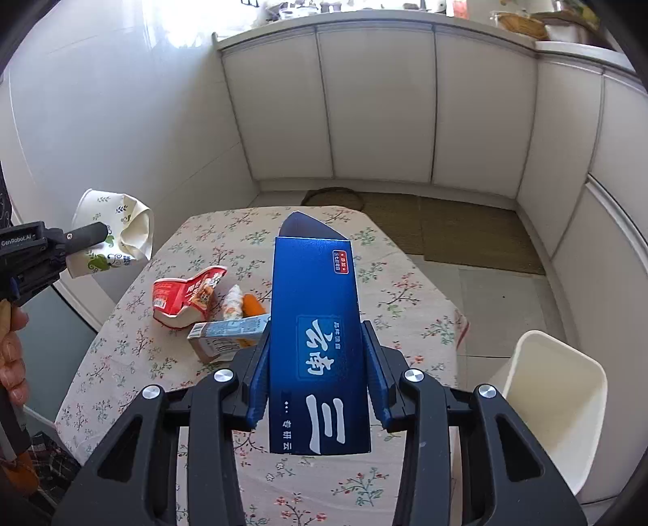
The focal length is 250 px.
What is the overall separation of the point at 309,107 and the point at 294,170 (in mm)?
294

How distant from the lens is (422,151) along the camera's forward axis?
2.610ft

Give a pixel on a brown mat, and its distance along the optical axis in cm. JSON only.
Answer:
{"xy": [445, 227], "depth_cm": 82.0}

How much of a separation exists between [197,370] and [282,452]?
0.27 metres

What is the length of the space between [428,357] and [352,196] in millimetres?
863

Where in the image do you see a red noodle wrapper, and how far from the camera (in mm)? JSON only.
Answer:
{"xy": [186, 298], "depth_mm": 337}

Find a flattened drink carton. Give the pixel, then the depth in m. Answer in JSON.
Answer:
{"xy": [227, 329], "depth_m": 0.269}

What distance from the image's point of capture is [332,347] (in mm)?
103

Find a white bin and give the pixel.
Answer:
(555, 408)

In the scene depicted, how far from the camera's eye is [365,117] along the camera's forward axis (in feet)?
2.52

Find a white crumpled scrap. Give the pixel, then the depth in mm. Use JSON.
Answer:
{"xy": [233, 302], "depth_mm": 328}

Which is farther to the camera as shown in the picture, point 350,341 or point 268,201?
point 268,201

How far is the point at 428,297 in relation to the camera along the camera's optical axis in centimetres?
32.9

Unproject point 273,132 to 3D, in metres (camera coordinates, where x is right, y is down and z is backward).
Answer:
(-0.186, -0.552, -0.897)

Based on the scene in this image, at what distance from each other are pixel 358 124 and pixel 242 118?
47.9 centimetres

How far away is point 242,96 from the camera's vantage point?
2.605ft

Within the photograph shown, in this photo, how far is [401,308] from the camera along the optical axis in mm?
324

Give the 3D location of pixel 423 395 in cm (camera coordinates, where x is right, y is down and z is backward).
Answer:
(3.3, 4.0, -6.6)

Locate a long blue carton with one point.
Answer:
(316,308)

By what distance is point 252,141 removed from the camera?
95.1 cm

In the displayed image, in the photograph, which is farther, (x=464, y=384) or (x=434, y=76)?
(x=434, y=76)

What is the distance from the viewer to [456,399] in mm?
67

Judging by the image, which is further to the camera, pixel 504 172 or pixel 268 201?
pixel 268 201
